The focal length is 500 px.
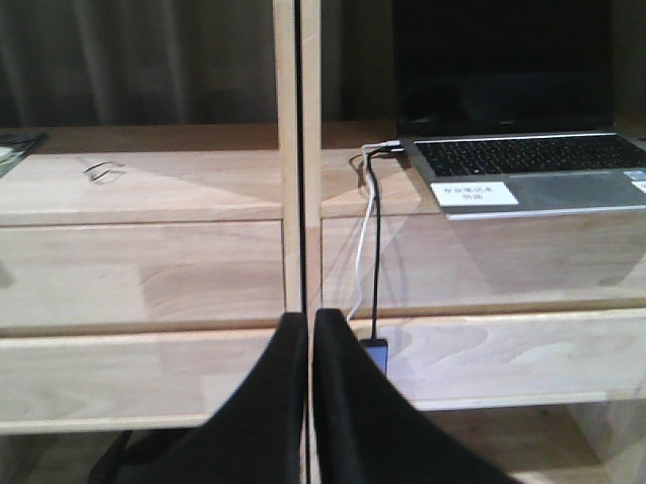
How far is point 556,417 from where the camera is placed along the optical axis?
1.137 m

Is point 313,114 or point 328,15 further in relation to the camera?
point 328,15

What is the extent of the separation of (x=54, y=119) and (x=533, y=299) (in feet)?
2.685

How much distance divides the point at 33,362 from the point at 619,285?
73.6 centimetres

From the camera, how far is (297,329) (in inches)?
4.15

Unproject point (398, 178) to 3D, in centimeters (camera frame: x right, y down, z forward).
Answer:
(9.2, -7.8, 61.2)

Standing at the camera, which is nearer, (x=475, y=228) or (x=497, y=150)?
(x=475, y=228)

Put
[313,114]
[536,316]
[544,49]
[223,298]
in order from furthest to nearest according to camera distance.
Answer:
1. [544,49]
2. [536,316]
3. [223,298]
4. [313,114]

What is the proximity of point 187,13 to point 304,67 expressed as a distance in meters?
0.413

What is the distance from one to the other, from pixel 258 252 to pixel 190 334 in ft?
0.488

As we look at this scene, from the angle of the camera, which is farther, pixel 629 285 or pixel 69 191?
pixel 629 285

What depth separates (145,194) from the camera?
1.870ft

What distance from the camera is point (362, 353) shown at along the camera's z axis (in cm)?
9.6

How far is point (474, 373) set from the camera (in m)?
0.693

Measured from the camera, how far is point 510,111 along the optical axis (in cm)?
70.9

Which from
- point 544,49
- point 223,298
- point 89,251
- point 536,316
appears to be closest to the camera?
point 89,251

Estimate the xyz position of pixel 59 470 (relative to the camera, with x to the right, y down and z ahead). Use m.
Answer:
(-0.531, 0.459, 1.028)

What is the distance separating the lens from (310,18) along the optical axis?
457mm

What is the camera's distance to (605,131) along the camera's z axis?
70.7 cm

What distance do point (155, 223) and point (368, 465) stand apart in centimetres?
52.3

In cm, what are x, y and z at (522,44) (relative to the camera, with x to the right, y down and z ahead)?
(27.7, -27.5, 69.6)

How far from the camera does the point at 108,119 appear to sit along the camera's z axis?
2.767 ft

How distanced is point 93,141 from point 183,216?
28.4 cm
